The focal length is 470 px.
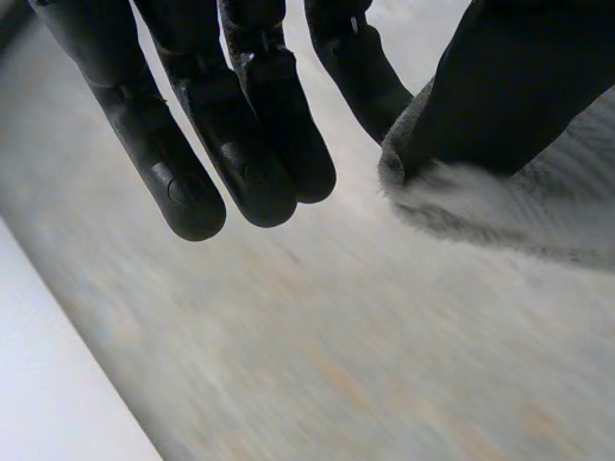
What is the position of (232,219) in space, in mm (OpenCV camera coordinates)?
(-108, -16, 681)

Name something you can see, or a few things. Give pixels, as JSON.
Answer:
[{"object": "grey towel", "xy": [557, 216]}]

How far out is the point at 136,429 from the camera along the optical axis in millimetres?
596

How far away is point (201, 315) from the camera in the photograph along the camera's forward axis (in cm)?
64.1

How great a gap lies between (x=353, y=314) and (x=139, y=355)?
1.054 ft

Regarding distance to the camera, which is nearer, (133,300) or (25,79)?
(133,300)

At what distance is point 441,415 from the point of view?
18.44 inches

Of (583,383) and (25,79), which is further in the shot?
(25,79)

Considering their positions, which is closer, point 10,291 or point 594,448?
point 594,448

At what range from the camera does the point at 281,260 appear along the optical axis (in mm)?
619

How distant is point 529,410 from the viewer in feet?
1.435

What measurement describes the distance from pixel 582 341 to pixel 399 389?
0.613ft

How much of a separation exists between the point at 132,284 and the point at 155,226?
9.6 cm

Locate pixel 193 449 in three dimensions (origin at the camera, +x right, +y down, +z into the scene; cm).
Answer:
(-14.0, 27.0, 57.3)

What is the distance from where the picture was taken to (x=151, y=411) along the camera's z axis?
61.8 centimetres

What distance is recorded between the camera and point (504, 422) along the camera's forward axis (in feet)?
1.453

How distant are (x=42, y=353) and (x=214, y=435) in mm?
246

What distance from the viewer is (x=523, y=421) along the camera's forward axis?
0.437 m
